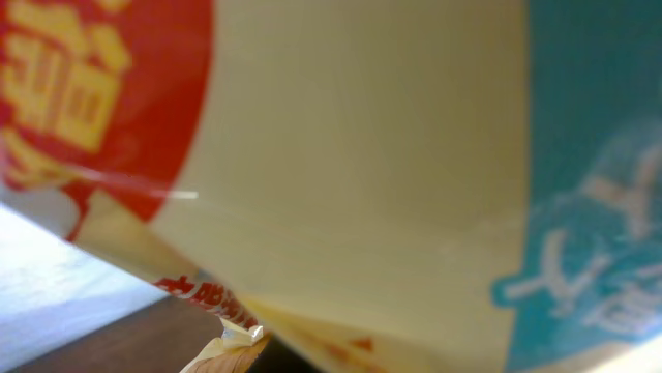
- From the camera's point of view, is the spot at pixel (89, 298) or the spot at pixel (30, 280) farther away?
- I think the spot at pixel (89, 298).
- Compute the norm of the vector from the spot at pixel (52, 288) to the spot at pixel (143, 320).
- Estimated: 10.6 centimetres.
- Tell me: the spot at pixel (54, 302) or the spot at pixel (31, 275), which is nearer the camera?
- The spot at pixel (31, 275) is nearer the lens.
- Estimate the distance that separates the spot at pixel (31, 275) and the spot at pixel (89, 298).
- I'd say 7.5 centimetres.
